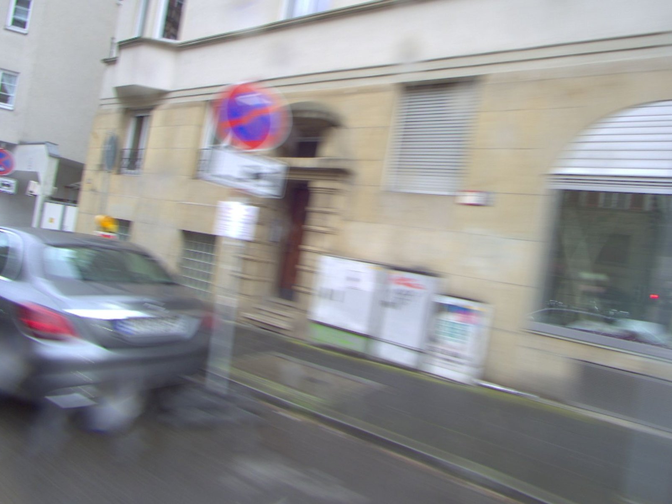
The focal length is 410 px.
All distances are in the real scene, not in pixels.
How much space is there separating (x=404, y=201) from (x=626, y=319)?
3.43m

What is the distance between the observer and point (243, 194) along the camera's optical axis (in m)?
3.82

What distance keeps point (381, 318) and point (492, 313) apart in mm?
1587

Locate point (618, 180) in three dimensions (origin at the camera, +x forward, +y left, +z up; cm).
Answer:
(494, -348, 85)

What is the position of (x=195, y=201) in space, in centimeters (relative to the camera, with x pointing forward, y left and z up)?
(958, 315, 109)

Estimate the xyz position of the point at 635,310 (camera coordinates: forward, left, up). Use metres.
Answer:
(5.00, -3.77, -0.71)

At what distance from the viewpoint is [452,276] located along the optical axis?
6.00 meters

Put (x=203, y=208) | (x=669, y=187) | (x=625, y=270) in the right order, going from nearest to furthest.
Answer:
(x=669, y=187) < (x=625, y=270) < (x=203, y=208)

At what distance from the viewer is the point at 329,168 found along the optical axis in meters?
7.16

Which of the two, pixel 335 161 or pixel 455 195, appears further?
pixel 335 161

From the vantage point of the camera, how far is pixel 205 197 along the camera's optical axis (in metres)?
9.40

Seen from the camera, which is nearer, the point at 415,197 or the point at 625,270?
the point at 625,270

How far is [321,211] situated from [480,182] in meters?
2.74

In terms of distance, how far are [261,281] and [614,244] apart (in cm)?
603

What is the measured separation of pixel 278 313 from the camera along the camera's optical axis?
26.1 feet

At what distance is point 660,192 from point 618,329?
168 centimetres

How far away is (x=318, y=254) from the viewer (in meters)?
7.24

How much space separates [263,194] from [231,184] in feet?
0.96

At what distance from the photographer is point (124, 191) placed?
1126cm

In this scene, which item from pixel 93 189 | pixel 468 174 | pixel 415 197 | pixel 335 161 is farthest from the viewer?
pixel 93 189

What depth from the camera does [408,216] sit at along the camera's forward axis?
6.52 metres

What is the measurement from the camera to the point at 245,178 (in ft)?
12.4

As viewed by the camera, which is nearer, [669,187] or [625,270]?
[669,187]
